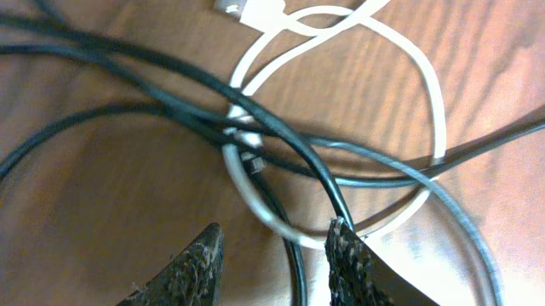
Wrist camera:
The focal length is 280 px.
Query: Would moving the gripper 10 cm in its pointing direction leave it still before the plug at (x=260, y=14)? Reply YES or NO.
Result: NO
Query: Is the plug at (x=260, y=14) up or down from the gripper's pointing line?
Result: up
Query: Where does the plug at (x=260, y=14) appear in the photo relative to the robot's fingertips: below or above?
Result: above
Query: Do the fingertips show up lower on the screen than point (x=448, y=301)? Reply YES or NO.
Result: NO
